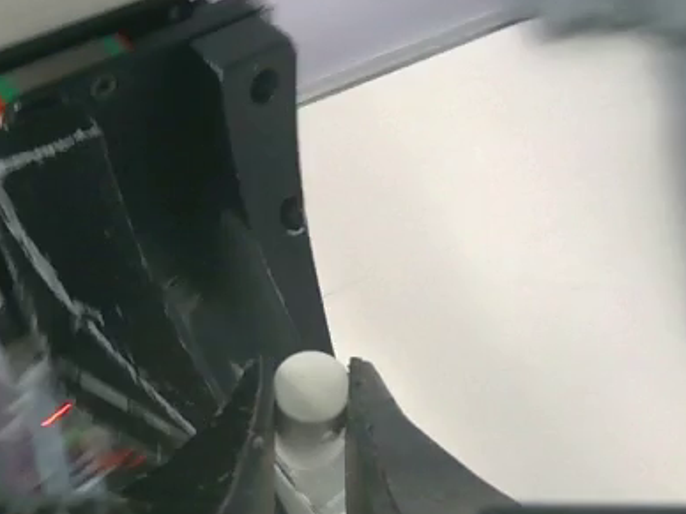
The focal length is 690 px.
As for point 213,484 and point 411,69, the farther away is point 411,69.
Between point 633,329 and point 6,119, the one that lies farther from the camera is point 633,329.
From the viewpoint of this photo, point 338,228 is 60.6 centimetres away.
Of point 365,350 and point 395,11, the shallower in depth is point 365,350.
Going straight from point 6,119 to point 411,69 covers 61.7 centimetres.
